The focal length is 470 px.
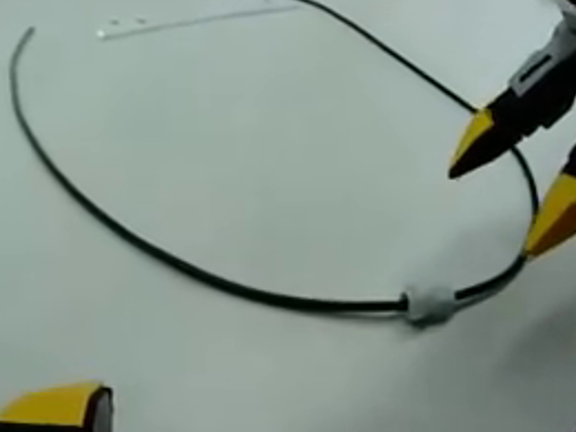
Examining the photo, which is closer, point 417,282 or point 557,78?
point 557,78

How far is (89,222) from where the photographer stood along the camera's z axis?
30.0 cm

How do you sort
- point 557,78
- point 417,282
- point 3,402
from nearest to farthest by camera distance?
point 3,402 → point 557,78 → point 417,282

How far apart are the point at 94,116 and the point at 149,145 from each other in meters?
0.070

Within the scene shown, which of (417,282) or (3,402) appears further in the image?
(417,282)

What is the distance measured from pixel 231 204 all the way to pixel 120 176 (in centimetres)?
8.9

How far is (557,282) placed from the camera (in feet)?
1.013

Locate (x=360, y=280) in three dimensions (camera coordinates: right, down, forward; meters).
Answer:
(0.045, 0.041, 0.295)

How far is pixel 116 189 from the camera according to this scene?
1.071 feet

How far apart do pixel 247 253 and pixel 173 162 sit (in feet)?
0.346

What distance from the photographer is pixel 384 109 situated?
0.456 metres

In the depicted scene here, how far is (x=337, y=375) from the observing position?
0.244 meters

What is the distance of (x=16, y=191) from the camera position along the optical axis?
0.309 m

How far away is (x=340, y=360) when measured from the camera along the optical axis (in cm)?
25.1

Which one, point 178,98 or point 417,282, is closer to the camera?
point 417,282

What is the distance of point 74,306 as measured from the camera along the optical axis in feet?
0.826

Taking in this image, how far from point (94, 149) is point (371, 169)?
0.749ft

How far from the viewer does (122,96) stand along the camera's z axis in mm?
415

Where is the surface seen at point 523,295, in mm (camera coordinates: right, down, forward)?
(164, 59, 297)

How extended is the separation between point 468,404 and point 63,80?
1.475ft

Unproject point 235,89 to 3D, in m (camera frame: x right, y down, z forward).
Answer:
(-0.053, -0.123, 0.448)

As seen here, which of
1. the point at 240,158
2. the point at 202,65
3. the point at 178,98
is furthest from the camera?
the point at 202,65

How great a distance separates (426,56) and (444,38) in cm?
9.9
